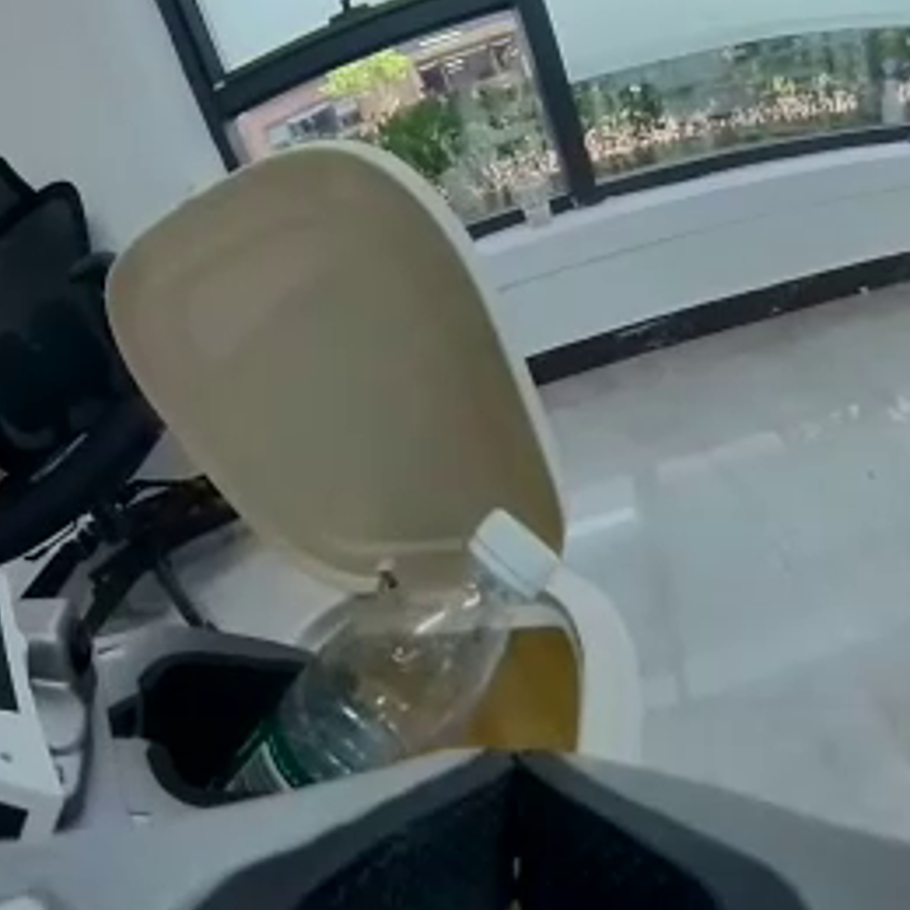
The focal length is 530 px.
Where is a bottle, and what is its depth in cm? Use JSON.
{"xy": [404, 663], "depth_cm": 17.3}
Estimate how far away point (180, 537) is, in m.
1.281
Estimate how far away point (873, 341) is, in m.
1.104
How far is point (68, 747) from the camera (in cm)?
11.5
